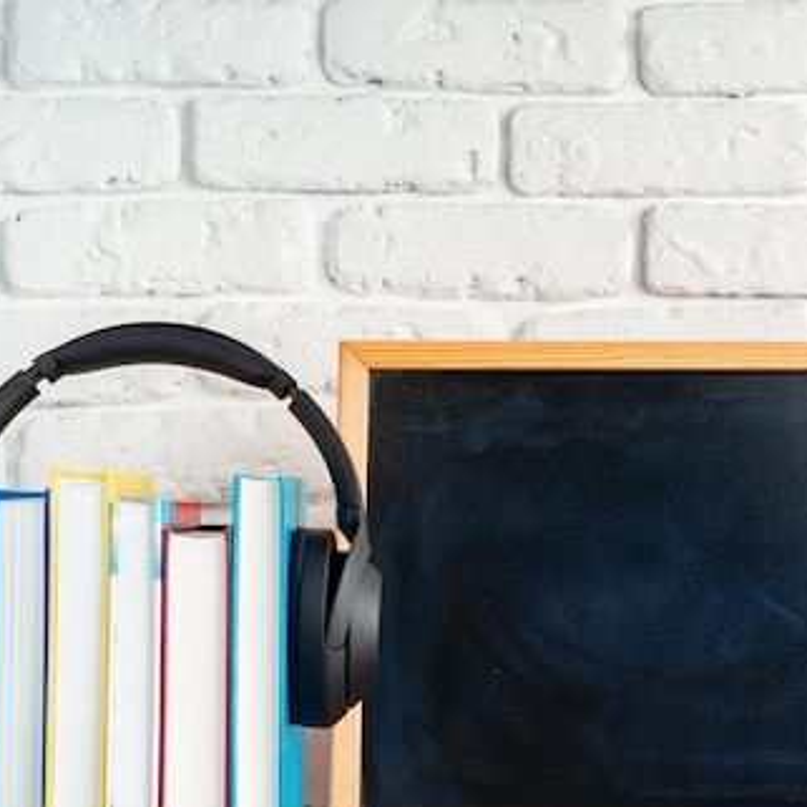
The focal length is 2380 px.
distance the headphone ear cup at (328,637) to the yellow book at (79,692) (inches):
4.9
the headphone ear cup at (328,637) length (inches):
3.8
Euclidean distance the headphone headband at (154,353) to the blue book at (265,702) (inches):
7.3
